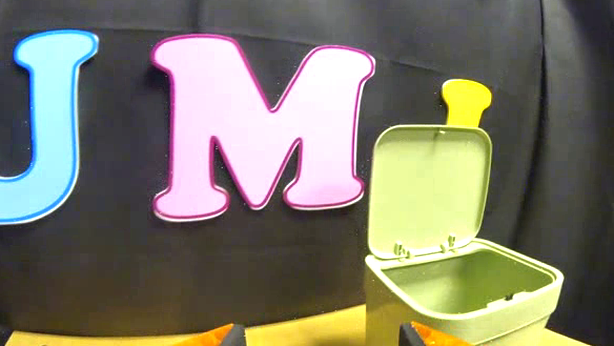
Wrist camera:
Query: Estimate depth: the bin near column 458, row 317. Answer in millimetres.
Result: 249
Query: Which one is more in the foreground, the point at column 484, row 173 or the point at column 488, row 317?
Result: point at column 488, row 317
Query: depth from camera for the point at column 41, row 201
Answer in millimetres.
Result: 368
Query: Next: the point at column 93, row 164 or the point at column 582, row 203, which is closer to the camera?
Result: point at column 93, row 164
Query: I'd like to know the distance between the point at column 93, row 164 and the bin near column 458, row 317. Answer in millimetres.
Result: 483
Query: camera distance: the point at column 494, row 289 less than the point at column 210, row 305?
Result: Yes.
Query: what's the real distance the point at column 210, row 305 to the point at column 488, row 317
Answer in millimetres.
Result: 460
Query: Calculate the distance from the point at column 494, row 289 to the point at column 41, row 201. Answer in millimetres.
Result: 672
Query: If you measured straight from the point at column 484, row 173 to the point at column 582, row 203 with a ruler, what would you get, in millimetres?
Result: 550
